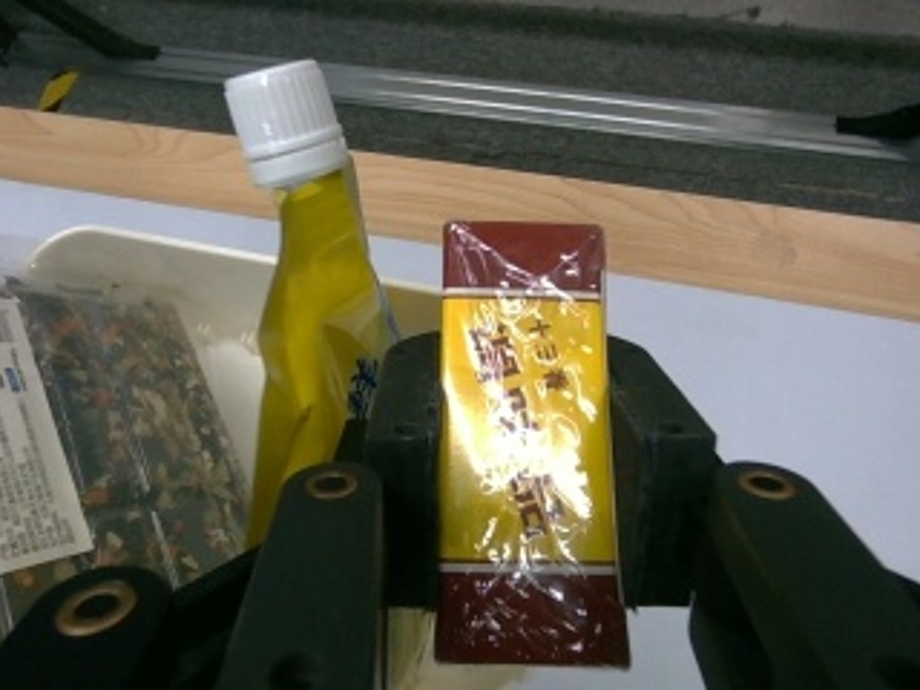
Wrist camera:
Is the yellow-and-maroon packet at [530, 602] the wrong answer to 'which is more to the right in this image, the yellow-and-maroon packet at [530, 602] or the white cap at [280, 107]?'
=> No.
If the gripper drifted off the yellow-and-maroon packet at [530, 602] and ended up over the white cap at [280, 107], which way did it drift, left or right?
=> Left.
